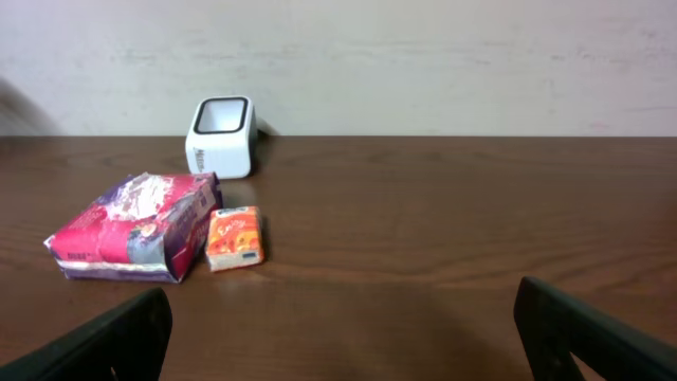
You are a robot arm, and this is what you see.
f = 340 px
Suppose the orange bar wrapper gets nudged to the right in the picture; would it end up more centred?
Answer:
Yes
Would at least one of these be false in the camera view: 'the orange bar wrapper is left of the gripper', 'the gripper is right of the orange bar wrapper'?
Answer:
No
Nudging the box at (132, 239) so it sits further from the image's vertical centre line means moving it which way, left or right?
Answer:
Left
If an object sitting exactly at the photo's centre swapped places with the box at (132, 239), which way would that object move, right or left?
Answer:
Left
